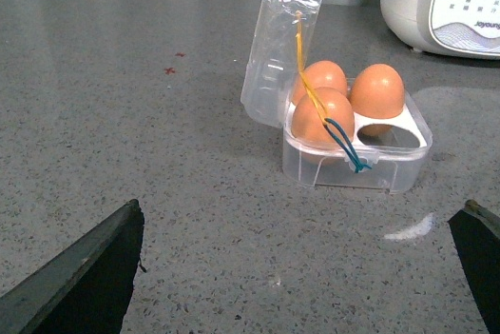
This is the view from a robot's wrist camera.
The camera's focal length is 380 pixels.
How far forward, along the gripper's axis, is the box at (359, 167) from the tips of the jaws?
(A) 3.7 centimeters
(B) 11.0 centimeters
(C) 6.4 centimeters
(B)
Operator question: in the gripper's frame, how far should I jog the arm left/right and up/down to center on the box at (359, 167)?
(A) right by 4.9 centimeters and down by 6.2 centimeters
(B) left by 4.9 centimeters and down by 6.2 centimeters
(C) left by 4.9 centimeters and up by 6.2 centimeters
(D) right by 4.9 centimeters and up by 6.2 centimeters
(A)
